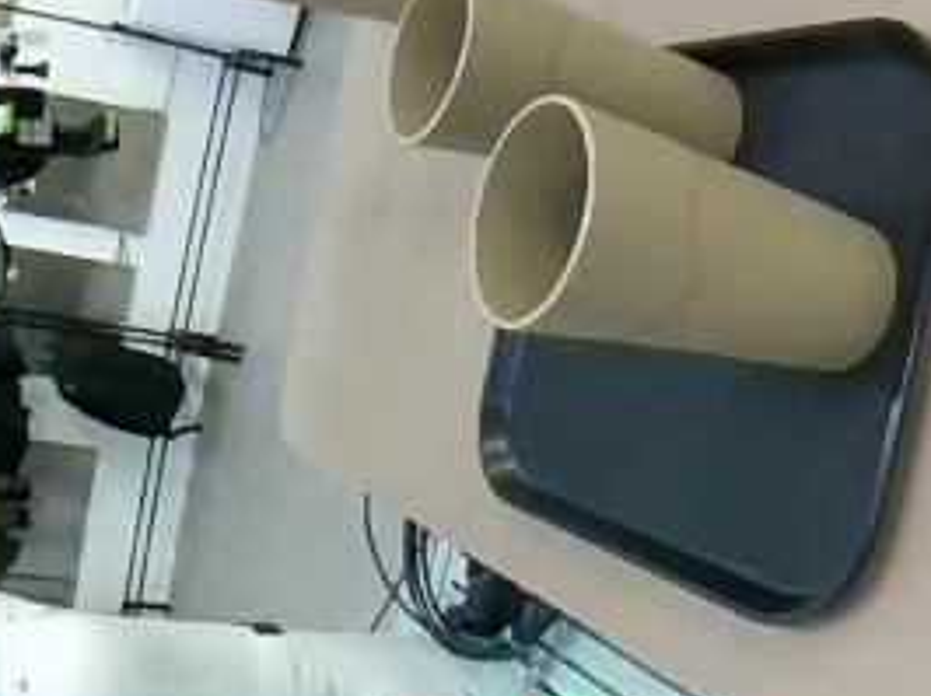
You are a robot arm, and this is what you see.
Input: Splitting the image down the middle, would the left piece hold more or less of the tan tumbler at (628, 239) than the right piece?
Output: less
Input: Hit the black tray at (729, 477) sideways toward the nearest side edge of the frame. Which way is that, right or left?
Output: right
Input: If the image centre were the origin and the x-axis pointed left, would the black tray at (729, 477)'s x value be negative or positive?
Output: negative
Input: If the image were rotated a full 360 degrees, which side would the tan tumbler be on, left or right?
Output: right
